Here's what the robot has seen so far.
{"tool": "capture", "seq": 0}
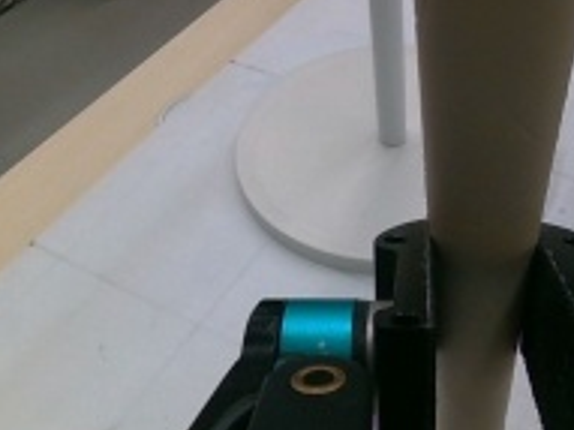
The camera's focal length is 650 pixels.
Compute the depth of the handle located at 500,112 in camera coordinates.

73 mm

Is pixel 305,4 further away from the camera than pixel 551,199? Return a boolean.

true

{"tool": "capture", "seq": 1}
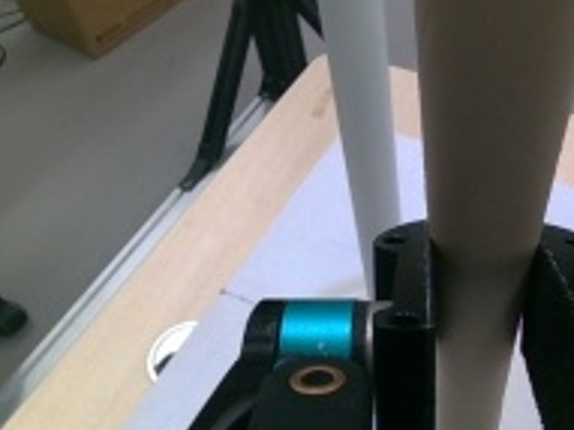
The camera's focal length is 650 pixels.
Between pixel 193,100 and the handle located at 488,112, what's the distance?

1593 mm

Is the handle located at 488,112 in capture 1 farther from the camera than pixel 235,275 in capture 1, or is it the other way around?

pixel 235,275 in capture 1

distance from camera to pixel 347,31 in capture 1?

192 mm

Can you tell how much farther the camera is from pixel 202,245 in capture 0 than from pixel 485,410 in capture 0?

289 mm

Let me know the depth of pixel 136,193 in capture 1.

1462 mm

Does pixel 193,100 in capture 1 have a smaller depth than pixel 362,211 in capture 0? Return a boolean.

false

